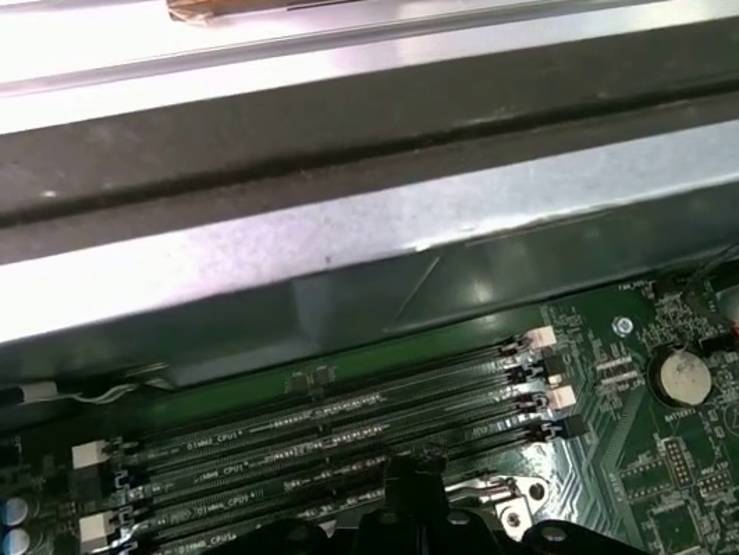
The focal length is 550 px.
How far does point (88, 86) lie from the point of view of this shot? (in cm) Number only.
23
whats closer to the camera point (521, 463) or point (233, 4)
point (521, 463)
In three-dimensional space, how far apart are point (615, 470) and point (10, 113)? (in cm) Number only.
27
